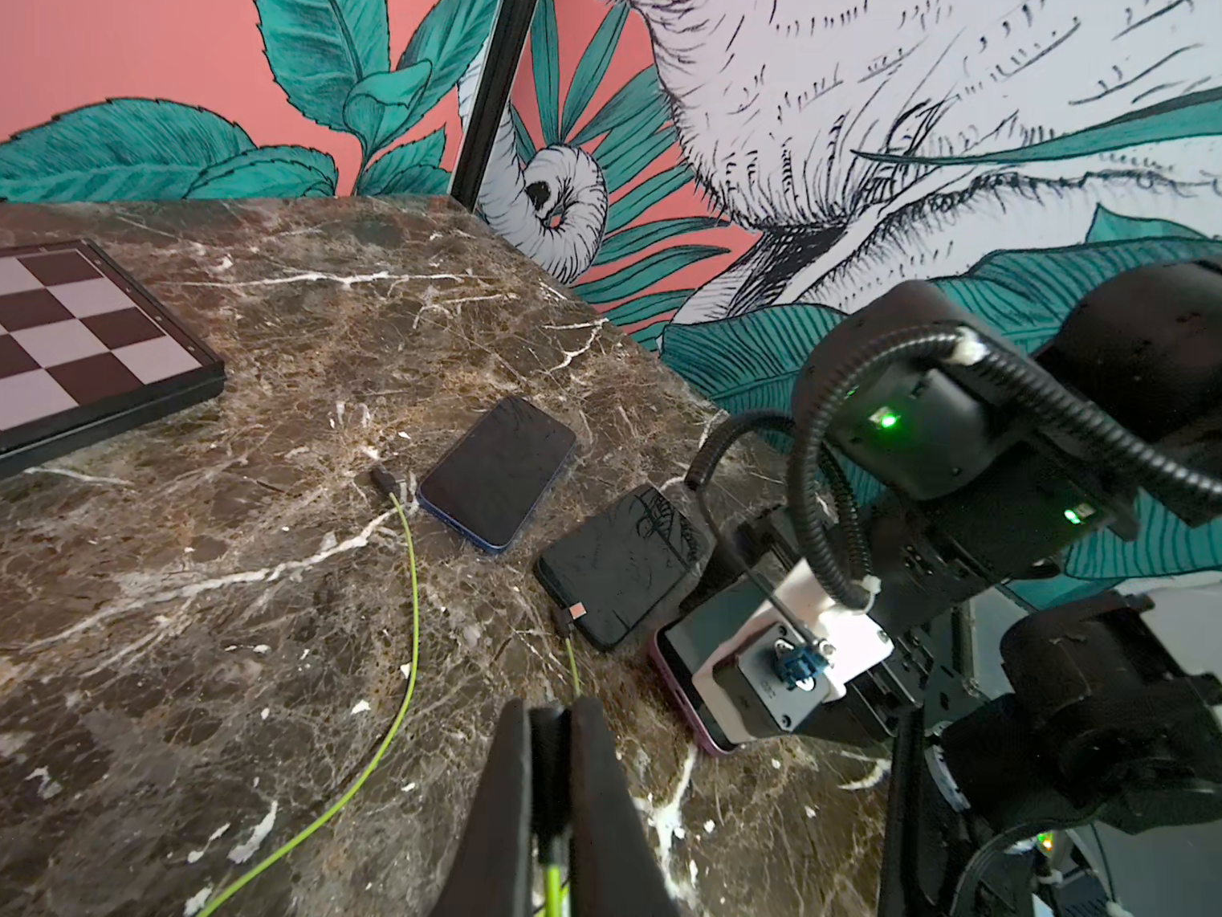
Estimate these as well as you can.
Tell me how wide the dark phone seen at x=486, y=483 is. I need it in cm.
7.2 centimeters

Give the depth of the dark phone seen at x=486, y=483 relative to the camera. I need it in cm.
38.5 centimeters

